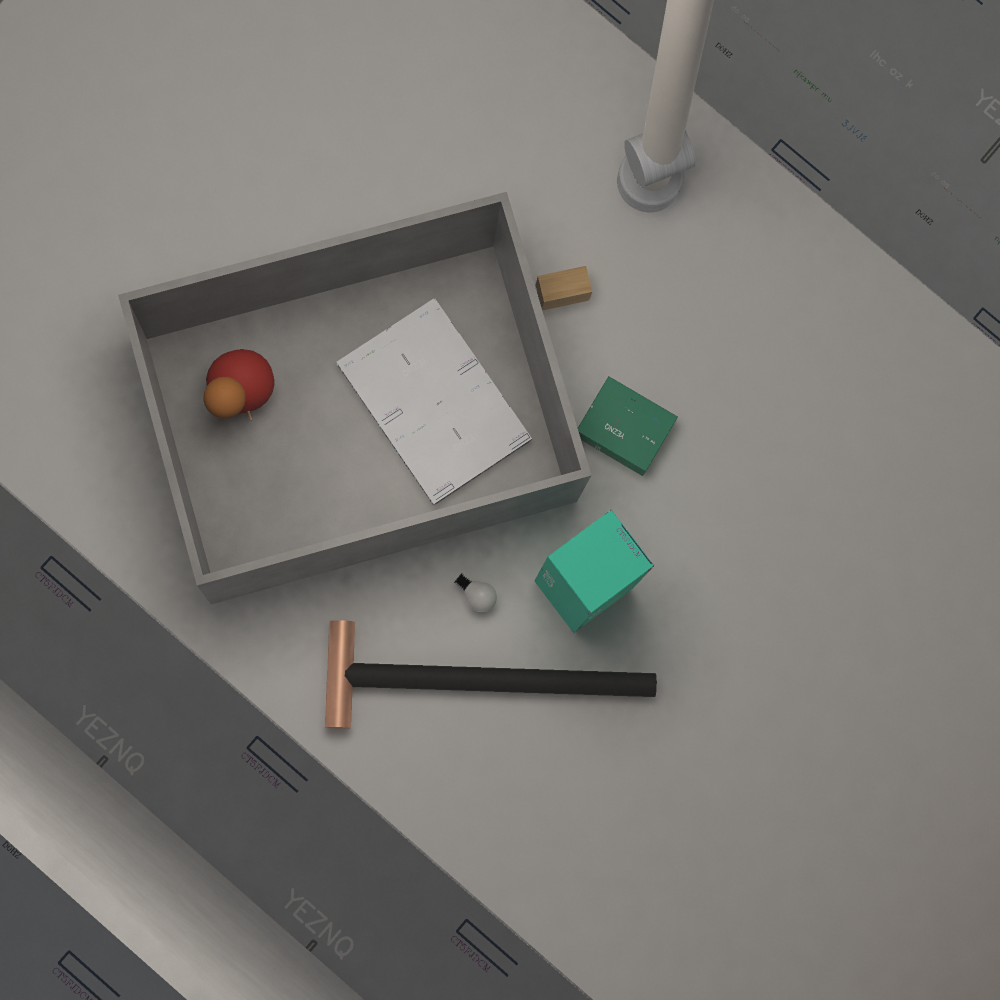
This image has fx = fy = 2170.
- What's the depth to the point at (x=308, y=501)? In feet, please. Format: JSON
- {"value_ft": 7.5}
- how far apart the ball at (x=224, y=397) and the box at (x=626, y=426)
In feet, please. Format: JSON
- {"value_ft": 1.4}
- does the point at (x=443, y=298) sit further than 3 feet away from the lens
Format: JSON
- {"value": true}
